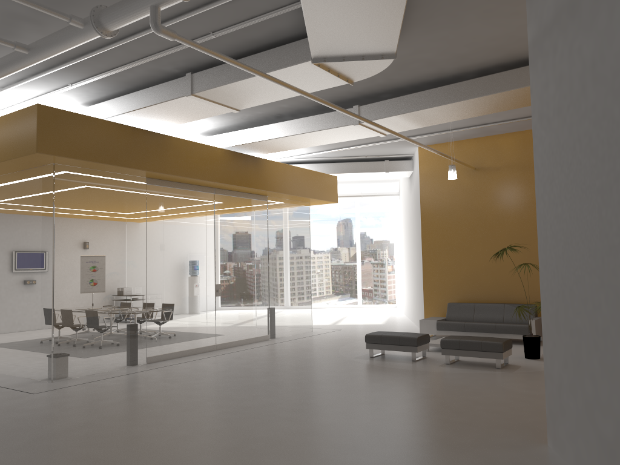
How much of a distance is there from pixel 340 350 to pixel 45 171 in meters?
6.08

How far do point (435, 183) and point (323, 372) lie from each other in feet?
20.6

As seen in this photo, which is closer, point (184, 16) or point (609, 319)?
point (609, 319)

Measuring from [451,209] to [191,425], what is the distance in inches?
342

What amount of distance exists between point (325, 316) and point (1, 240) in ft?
35.2

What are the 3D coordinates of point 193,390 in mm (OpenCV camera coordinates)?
(-1574, 2130, 7250)

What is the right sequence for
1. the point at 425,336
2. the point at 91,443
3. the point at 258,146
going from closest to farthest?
1. the point at 91,443
2. the point at 425,336
3. the point at 258,146

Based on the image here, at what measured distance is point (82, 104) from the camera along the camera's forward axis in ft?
30.3

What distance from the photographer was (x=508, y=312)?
11.3 metres

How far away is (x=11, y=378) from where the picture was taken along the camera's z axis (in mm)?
8318

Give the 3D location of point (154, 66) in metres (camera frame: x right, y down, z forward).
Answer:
(-2.20, -2.35, 7.58)

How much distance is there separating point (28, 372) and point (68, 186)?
2939mm

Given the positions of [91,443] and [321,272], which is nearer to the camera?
[91,443]

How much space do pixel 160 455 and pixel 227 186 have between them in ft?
22.1

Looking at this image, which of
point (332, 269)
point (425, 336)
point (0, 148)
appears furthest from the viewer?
point (332, 269)

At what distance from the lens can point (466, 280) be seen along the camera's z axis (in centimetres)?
1229

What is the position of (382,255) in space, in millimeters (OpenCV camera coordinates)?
(2831, 888, 21010)

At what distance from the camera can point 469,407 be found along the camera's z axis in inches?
240

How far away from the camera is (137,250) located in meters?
9.33

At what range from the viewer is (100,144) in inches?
326

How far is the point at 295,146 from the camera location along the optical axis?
10679 mm

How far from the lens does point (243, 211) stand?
11.7m
